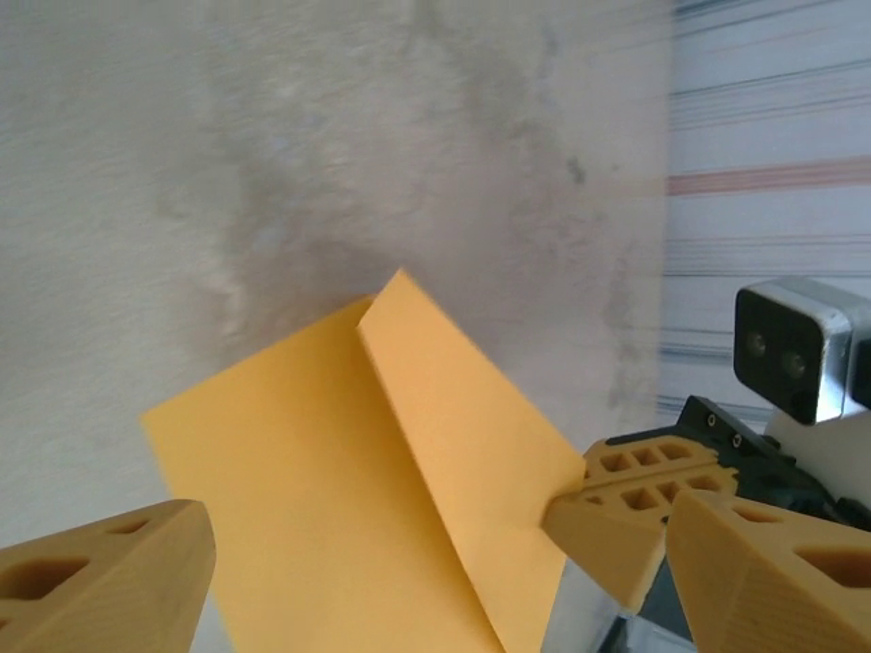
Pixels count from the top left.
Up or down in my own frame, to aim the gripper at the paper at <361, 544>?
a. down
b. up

a.

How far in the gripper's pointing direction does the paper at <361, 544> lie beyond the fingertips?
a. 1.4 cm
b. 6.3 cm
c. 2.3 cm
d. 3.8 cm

b.

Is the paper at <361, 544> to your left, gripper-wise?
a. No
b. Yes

b.

